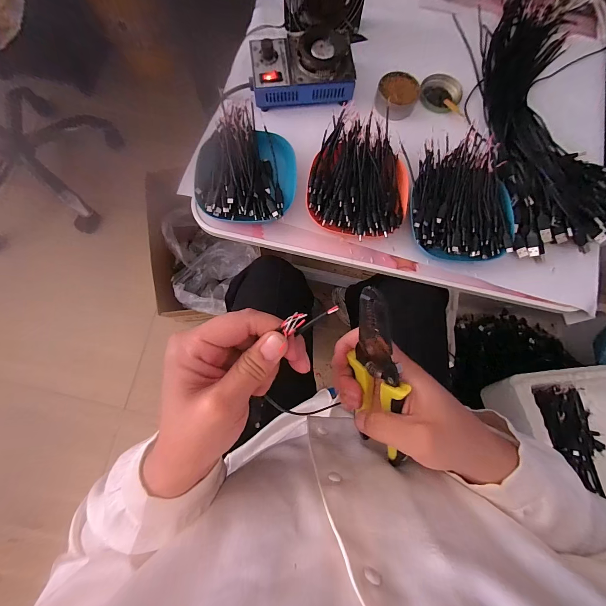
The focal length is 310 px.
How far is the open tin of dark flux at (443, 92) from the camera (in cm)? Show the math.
Edge pixels: (420, 92), (462, 92)
Actual span ~ 7.0 cm
Span in the image = 462 - 420 = 42 px
Depth = focal length * actual span / span in the image = 310 * 7.0 / 42 = 51.7 cm
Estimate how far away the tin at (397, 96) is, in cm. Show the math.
Edge pixels: (397, 71), (397, 120)
Actual span ~ 7.8 cm
Span in the image = 120 - 71 = 49 px
Depth = focal length * actual span / span in the image = 310 * 7.8 / 49 = 49.3 cm
